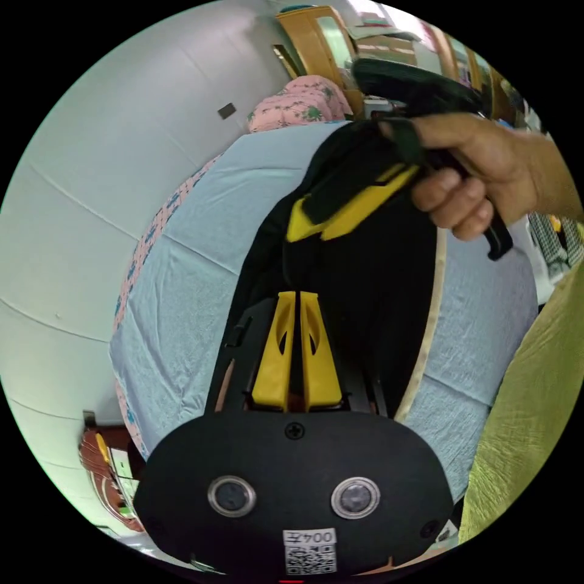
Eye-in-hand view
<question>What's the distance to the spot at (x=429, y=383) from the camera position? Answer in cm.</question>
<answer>~18 cm</answer>
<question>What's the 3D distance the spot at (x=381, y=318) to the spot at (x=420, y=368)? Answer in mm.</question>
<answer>~93 mm</answer>
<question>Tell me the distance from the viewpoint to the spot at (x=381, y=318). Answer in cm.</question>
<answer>~23 cm</answer>
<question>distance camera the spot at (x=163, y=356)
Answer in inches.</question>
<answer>~15 in</answer>
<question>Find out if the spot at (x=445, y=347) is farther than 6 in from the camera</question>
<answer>yes</answer>
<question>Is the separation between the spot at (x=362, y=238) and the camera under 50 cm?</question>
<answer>yes</answer>
